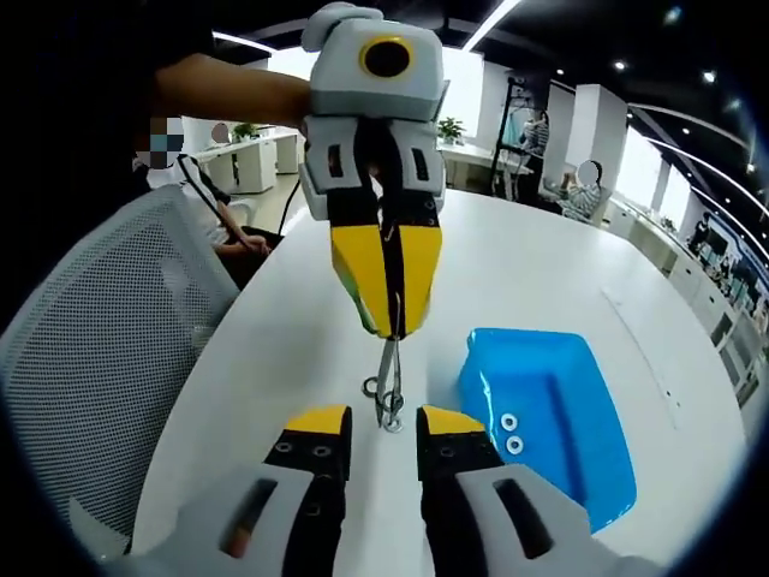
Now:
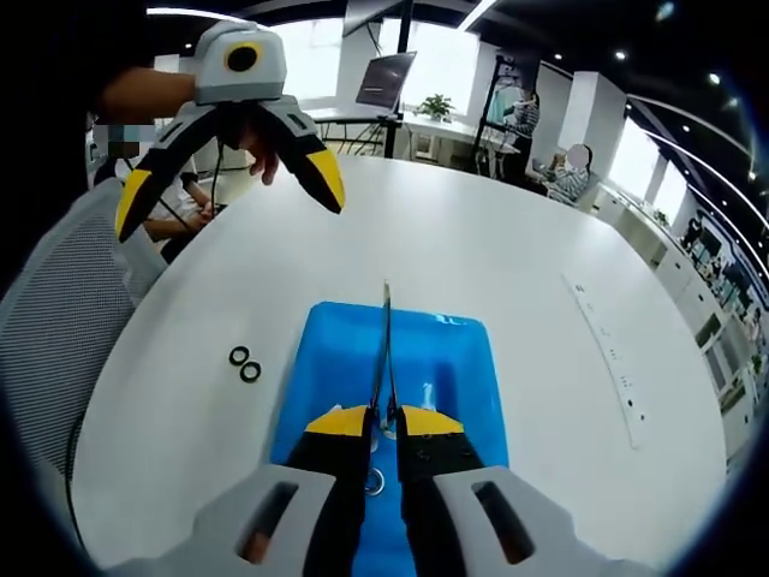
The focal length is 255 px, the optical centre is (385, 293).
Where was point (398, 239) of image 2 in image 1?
[477, 270]
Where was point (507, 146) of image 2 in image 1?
[522, 167]
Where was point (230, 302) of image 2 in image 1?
[339, 335]
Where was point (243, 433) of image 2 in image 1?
[400, 468]
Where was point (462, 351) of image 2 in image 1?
[567, 363]
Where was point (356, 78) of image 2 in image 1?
hidden
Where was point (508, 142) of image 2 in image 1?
[523, 163]
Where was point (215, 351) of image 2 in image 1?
[341, 389]
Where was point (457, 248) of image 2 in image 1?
[524, 276]
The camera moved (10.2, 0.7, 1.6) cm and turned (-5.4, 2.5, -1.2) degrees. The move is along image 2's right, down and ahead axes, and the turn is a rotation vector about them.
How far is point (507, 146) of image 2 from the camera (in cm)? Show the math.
Match in image 1: (522, 167)
Lens distortion: too large to triangulate
Depth ~ 167.3 cm
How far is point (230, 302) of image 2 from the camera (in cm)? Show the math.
Match in image 1: (339, 335)
Lens distortion: too large to triangulate
Depth ~ 22.3 cm
